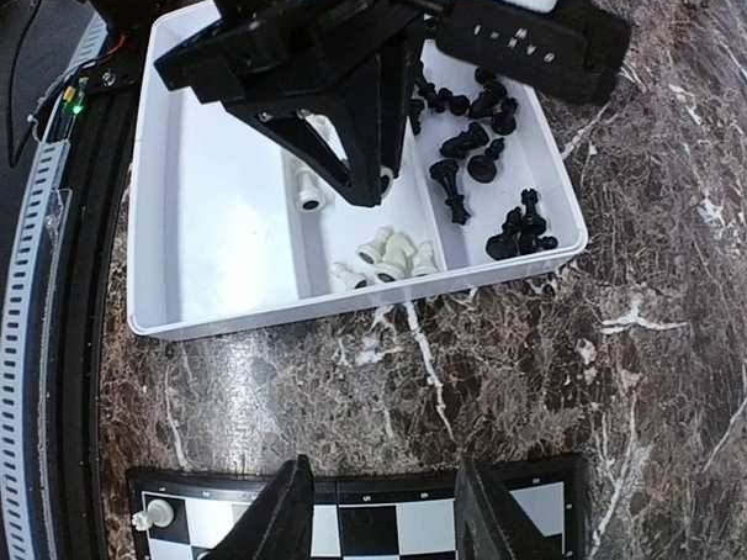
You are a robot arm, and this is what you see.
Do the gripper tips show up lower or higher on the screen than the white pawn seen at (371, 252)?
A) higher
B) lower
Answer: B
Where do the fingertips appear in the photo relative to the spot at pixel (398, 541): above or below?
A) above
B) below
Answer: A
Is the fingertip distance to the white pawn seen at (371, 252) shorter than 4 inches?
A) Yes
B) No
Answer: B
